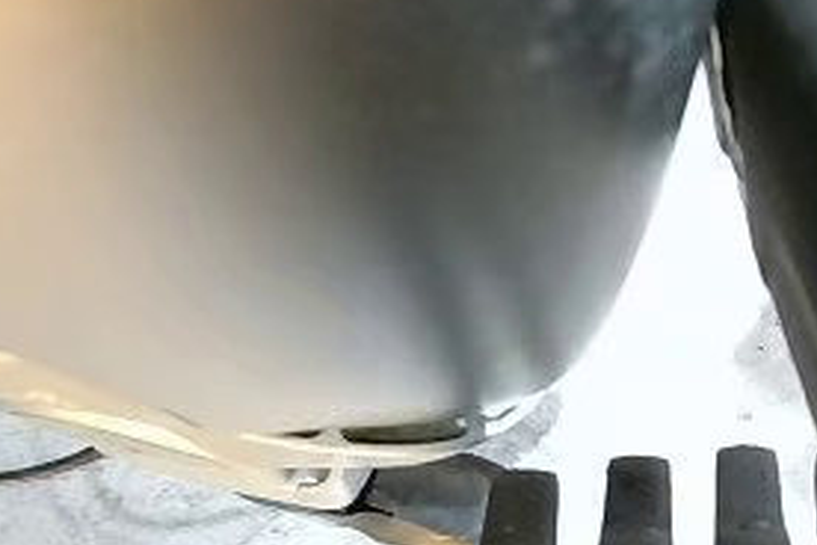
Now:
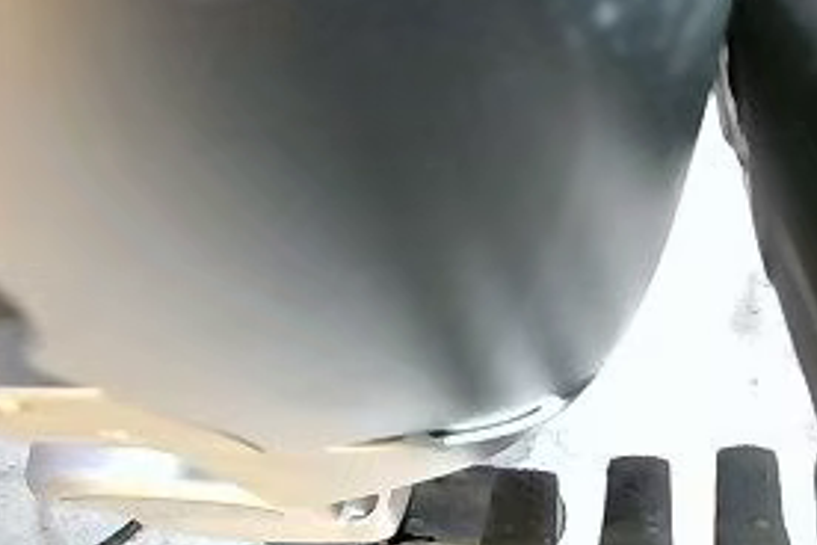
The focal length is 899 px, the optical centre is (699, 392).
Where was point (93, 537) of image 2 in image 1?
[64, 449]
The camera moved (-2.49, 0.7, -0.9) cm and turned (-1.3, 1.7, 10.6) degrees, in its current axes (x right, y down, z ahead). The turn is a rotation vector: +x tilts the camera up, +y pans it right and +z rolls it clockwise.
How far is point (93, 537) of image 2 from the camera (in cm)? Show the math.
Same point in image 1: (64, 449)
Lens distortion: small
With the camera's turn undone = (64, 449) rotated by (1.3, -1.7, -10.6) degrees = (45, 550)
Shift in x = 45 - 93 = -48 px
Pixels from centre = 45 - 699 = -654 px
Depth = (focal length * move right - pixels from centre * move ahead) / shift = (899 * (-2.49) - (-654) * (-0.9)) / (-48) = (-2238.51 - 588.6) / (-48) = -2827.11 / (-48) = 58.9 cm
